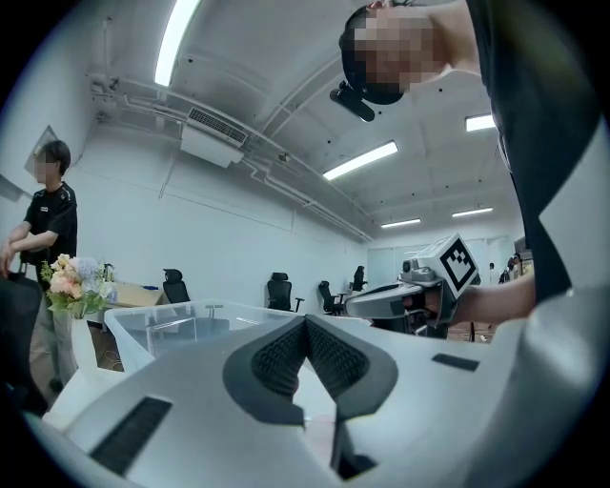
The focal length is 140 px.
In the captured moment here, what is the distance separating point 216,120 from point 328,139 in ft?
6.274

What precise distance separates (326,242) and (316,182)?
168.5 centimetres

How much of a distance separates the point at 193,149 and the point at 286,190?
1.786 m

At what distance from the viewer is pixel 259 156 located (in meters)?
2.196

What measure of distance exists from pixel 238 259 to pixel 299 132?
2.542 metres

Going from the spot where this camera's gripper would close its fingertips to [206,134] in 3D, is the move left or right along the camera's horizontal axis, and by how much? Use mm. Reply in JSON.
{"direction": "left", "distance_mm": 1348}

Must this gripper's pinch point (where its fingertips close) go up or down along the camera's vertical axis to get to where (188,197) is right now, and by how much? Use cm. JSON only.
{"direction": "up", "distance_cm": 80.0}

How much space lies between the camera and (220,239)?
7.328 feet

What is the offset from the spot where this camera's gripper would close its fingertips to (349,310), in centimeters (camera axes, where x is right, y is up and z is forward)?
(5.4, -3.6, 7.1)

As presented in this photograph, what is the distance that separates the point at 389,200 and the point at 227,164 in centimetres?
471.0

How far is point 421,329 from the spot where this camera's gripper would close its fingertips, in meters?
0.167

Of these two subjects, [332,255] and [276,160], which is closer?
[276,160]

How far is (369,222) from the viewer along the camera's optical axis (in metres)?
5.577

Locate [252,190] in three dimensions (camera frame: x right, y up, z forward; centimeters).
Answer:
(-103.0, 109.2, 270.0)

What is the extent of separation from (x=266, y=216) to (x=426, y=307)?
9.716 feet

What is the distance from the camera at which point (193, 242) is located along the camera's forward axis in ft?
6.327

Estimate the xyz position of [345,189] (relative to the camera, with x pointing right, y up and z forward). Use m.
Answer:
(1.224, 1.619, 3.971)

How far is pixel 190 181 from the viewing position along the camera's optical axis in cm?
189.5

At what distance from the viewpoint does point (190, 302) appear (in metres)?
0.415

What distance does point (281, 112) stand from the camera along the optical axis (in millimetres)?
1756

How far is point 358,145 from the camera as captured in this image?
94.57 inches

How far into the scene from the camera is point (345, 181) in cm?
360.8

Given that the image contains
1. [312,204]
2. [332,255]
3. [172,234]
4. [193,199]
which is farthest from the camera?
[332,255]

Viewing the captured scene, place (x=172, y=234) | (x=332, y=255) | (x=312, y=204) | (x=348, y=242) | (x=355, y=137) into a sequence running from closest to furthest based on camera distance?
(x=172, y=234), (x=355, y=137), (x=312, y=204), (x=332, y=255), (x=348, y=242)

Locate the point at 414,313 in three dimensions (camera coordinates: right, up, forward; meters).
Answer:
(0.147, -0.091, 0.153)

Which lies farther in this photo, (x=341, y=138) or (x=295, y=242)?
(x=295, y=242)

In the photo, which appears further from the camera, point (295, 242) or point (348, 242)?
point (348, 242)
